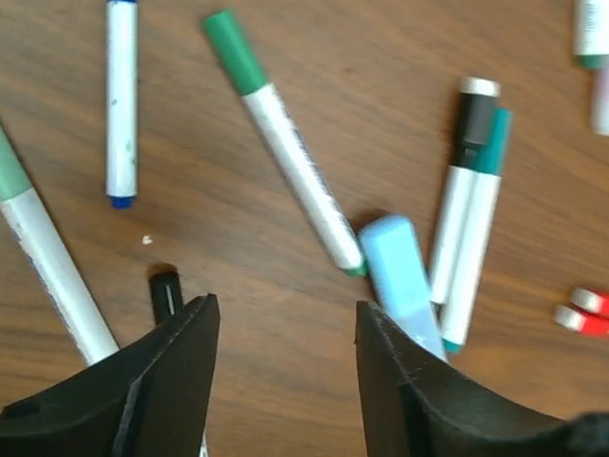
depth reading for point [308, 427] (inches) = 10.0
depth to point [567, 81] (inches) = 9.8
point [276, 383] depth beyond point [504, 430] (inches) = 7.0
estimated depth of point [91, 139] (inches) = 7.3
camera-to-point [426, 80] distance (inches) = 8.8
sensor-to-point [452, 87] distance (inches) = 9.0
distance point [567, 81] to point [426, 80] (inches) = 3.2
